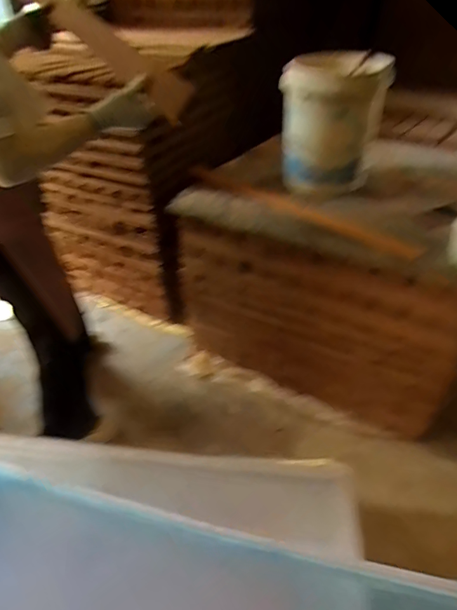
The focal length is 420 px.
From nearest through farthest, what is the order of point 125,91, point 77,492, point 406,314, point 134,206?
point 125,91, point 77,492, point 406,314, point 134,206

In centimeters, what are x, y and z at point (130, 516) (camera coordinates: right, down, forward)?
(-20.5, 44.2, 87.1)

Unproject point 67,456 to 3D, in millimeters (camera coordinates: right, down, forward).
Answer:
(-433, 407, 1122)

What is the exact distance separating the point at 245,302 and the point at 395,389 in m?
0.554

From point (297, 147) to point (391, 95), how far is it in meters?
1.143

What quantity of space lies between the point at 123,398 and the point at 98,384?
0.147 meters

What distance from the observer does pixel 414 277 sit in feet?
3.523

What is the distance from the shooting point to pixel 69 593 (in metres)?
0.845

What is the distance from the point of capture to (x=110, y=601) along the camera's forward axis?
2.719 feet

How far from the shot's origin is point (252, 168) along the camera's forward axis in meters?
1.466

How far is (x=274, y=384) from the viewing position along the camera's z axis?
5.032 feet

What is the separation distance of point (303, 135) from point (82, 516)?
1164 millimetres

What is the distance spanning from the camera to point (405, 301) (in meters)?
1.118

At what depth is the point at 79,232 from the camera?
5.653ft

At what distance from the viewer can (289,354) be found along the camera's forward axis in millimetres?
1478

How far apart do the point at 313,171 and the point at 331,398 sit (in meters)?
0.769

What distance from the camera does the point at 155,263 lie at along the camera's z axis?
1748 millimetres

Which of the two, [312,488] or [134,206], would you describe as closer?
[312,488]

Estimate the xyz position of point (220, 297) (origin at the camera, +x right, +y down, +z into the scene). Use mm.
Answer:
(-28, -26, 1459)

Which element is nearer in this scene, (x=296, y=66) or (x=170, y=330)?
(x=296, y=66)

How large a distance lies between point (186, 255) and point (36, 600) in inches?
38.14

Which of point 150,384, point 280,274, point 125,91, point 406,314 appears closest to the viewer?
point 125,91

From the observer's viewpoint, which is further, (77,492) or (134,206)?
(134,206)
